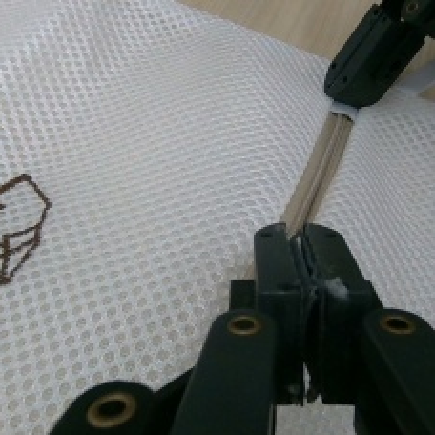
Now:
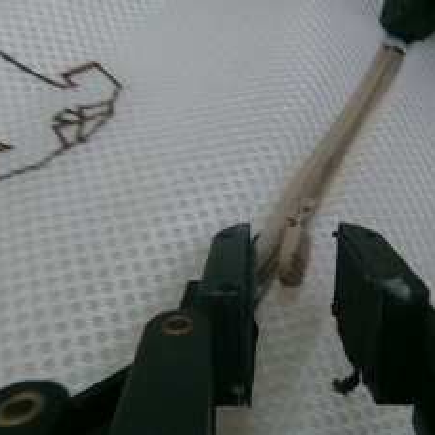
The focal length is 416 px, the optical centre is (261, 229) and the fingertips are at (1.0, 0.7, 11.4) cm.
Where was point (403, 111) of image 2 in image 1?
[358, 184]
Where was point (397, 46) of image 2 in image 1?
[345, 113]
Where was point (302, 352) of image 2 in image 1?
out of view
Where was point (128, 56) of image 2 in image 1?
[60, 162]
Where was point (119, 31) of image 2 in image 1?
[50, 133]
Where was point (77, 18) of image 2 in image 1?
[3, 127]
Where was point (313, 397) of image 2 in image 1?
out of view
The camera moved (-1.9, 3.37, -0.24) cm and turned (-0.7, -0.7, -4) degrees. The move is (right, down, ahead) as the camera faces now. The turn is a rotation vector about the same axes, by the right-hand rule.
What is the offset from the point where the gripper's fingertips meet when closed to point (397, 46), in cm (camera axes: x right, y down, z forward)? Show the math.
Match in image 1: (345, 113)
Lens distortion: small
Without the rotation = (345, 113) rotated by (0.7, 0.7, 4) degrees = (359, 114)
Disparity in y = 114 - 46 = 68 px
Pixels from centre = 114 - 229 = -115 px
Depth = (focal length * move down - pixels from centre * move ahead) / disparity = (416 * 3.37 - (-115) * (-0.24)) / 68 = (1401.92 - 27.6) / 68 = 1374.32 / 68 = 20.2 cm
Right of the camera = (x - centre x) * depth / focal length = (397 - 261) * 20.2 / 416 = 6.6 cm
Down from the camera = (y - centre y) * depth / focal length = (46 - 229) * 20.2 / 416 = -8.9 cm
From the fingertips = (right, down, depth) - fingertips = (6.6, -8.9, 20.2) - (1.0, 0.7, 11.4) = (5.6, -9.6, 8.8) cm
Between the fingers? no
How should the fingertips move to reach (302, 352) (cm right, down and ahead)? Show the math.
Match in image 1: out of view, so can't triangulate
Estimated depth: about 11.0 cm
Right of the camera = (x - centre x) * depth / focal length = (302 - 261) * 11.0 / 416 = 1.1 cm
Down from the camera = (y - centre y) * depth / focal length = (352 - 229) * 11.0 / 416 = 3.3 cm
From the fingertips = (right, down, depth) - fingertips = (1.1, 3.3, 11.0) - (1.0, 0.7, 11.4) = (0.1, 2.6, -0.4) cm
Between the fingers? no
